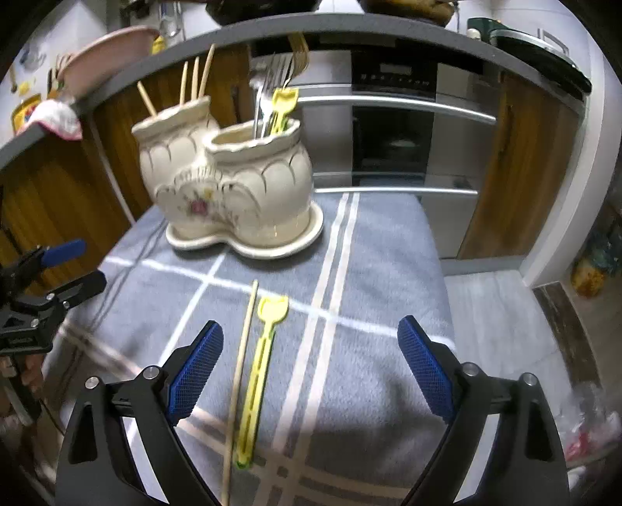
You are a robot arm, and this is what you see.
Query: Could you figure out which of the loose wooden chopstick @ 239,366 and the spot at pixel 226,204 is farther away?
Result: The spot at pixel 226,204 lies farther out.
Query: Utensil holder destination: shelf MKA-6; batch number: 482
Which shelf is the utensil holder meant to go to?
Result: The utensil holder is meant to go to shelf MKA-6.
Query: Of the oven @ 393,129 and the cream ceramic double-pot holder @ 233,182, which has the smaller depth?
Result: The closer one is the cream ceramic double-pot holder.
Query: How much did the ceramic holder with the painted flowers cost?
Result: The photo gives no way to tell what it cost.
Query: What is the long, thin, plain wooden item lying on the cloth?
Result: A wooden chopstick
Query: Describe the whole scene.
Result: A kitchen is seen past a pair of black gripper fingers with blue pads. In front is a surface covered with a grey-blue cloth with pale stripes, holding a cream ceramic utensil holder and a couple of loose utensils. Behind it are a curved counter, wooden cabinet fronts and a built-in oven.
Query: Check whether the spot at pixel 115,255 lies at a greater depth than the spot at pixel 369,291. (yes/no)
Result: yes
